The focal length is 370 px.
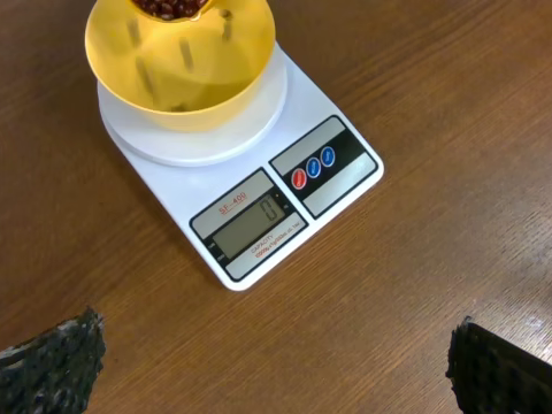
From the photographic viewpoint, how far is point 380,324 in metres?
0.270

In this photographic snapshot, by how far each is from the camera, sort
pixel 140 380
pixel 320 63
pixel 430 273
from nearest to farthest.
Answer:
pixel 140 380 < pixel 430 273 < pixel 320 63

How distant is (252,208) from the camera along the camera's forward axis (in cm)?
27.2

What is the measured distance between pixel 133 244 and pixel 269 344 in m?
0.125

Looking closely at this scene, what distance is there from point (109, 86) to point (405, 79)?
24.4 centimetres

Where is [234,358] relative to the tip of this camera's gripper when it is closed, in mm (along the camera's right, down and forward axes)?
(-30, 72, 165)

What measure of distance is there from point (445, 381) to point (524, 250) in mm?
121

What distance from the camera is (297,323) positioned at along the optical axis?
26.8 cm

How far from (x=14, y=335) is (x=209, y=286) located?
0.138 m

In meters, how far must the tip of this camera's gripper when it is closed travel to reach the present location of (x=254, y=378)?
0.184

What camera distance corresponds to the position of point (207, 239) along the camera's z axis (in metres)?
0.265

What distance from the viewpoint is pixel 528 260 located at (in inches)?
11.32

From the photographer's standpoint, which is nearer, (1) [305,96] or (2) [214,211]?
(2) [214,211]

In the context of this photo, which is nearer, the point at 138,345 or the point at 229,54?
the point at 138,345

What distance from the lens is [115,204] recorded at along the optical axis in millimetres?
290

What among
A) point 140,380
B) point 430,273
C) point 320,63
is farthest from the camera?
point 320,63

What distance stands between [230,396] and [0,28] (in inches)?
14.62

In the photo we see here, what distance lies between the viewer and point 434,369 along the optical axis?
0.262 meters

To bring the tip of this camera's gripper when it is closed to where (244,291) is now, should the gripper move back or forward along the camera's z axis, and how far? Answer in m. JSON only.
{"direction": "forward", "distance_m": 0.179}

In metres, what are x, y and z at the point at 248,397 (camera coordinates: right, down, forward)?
(-0.018, 0.130, 0.254)

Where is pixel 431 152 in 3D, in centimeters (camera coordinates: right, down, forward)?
(13.1, -4.6, 31.1)

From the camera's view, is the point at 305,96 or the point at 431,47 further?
the point at 431,47

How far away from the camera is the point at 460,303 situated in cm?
27.6

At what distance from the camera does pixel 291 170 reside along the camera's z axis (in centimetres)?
28.1

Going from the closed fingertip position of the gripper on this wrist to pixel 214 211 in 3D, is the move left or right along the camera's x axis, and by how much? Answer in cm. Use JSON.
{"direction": "left", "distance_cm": 4.5}

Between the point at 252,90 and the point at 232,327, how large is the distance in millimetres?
163

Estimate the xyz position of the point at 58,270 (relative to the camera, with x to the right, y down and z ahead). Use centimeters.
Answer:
(-16.0, 4.7, 27.5)
